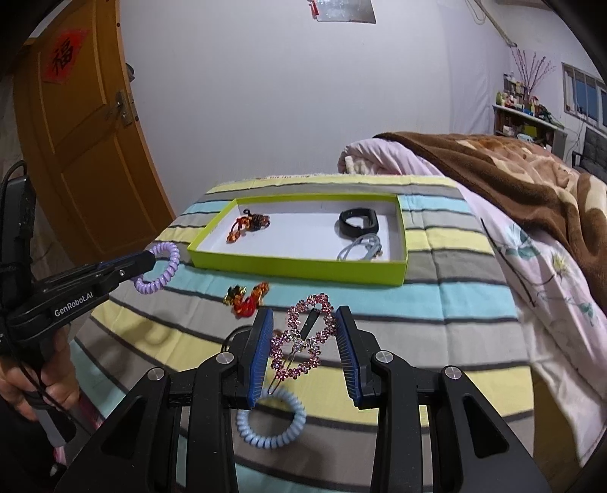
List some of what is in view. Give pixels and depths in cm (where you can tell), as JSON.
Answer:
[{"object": "light blue spiral hair tie", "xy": [271, 421]}, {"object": "black band", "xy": [359, 222]}, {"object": "tray", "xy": [296, 264], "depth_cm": 25.2}, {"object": "pink rhinestone hair clip", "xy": [304, 341], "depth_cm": 11.6}, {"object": "striped bedspread", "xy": [455, 303], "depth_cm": 19.8}, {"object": "orange door", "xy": [76, 152]}]

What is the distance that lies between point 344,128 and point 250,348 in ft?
4.850

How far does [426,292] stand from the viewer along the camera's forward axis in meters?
0.218

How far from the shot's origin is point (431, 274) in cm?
23.5

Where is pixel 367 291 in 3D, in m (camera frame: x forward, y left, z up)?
(0.237, -0.069, -0.038)

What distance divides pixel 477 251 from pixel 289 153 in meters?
1.276

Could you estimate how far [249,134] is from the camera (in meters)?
1.197

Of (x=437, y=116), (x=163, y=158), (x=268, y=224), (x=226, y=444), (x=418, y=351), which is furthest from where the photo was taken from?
(x=437, y=116)

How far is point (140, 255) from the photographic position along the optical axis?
166 mm

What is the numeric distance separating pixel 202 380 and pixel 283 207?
346 millimetres

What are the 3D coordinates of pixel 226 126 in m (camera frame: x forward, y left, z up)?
(1.139, 0.431, 0.731)

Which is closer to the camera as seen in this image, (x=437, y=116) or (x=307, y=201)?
(x=307, y=201)

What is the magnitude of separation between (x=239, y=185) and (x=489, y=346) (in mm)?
573

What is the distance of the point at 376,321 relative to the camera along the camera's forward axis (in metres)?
0.207

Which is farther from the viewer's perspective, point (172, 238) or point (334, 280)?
point (172, 238)

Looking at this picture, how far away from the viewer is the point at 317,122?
1.231 m

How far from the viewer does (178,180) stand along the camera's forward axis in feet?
4.131

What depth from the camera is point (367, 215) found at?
1.098ft
